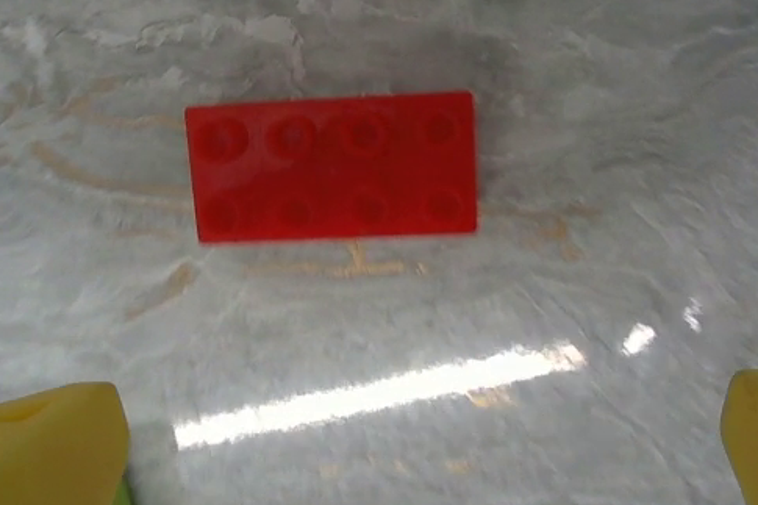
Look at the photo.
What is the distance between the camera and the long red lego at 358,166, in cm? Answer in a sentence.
The depth is 13.4 cm.
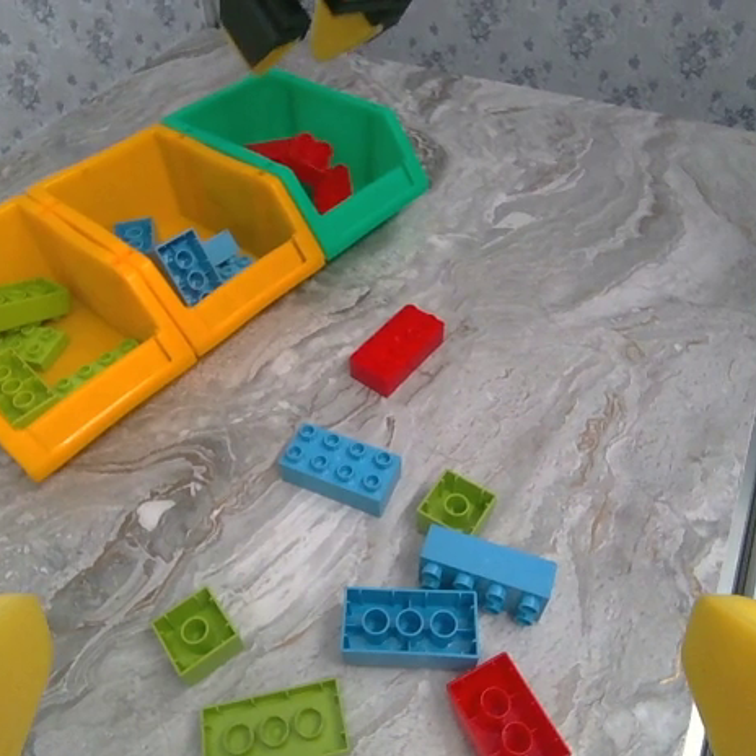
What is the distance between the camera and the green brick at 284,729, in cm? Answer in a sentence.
The depth is 28.9 cm.
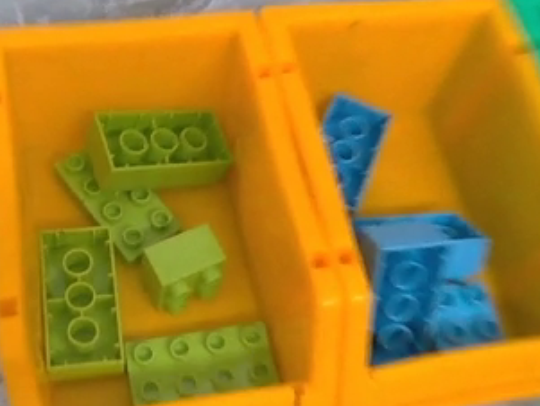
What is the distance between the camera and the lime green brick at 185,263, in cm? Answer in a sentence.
The depth is 30.2 cm.
